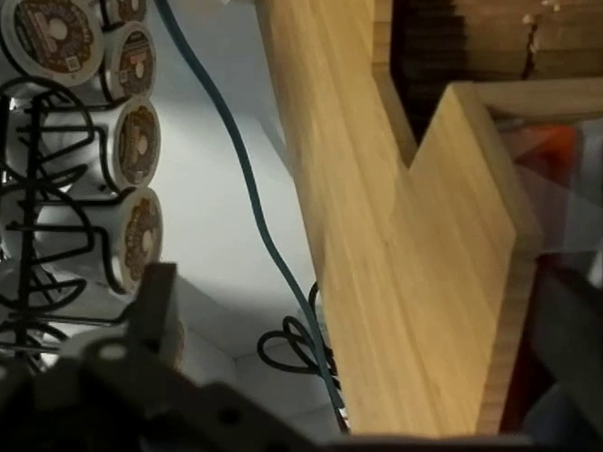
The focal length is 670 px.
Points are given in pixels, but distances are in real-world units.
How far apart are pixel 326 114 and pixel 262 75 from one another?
0.221 m

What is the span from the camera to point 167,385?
0.330 feet

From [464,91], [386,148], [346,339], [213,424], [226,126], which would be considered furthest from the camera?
[226,126]

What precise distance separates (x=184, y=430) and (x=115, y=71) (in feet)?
0.931

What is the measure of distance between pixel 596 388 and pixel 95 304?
18.6 centimetres

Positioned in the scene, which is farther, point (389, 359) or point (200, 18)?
point (200, 18)

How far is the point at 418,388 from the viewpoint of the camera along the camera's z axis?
0.770 feet

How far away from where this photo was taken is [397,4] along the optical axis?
0.907 ft

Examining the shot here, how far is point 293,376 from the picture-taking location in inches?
36.94

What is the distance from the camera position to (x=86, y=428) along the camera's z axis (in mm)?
111

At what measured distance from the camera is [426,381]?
0.750 ft

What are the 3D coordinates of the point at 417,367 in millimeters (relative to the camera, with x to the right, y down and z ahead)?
(39, 49, 235)

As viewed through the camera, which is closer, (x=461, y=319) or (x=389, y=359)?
(x=461, y=319)

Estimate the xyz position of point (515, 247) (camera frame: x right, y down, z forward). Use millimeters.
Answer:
(51, 5, 167)

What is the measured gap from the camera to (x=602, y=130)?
20.8 cm

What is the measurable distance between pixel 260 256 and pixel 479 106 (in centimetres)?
58.0

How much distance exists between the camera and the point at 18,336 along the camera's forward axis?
0.260m

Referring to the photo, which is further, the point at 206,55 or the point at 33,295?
the point at 206,55

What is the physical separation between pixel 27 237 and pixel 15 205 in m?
0.028

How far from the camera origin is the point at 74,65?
0.299m

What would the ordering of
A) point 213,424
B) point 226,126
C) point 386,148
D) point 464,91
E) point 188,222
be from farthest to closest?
point 188,222
point 226,126
point 386,148
point 464,91
point 213,424

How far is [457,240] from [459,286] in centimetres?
1.3

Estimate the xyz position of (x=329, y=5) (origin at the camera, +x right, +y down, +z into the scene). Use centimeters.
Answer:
(1.2, -9.9, 30.1)
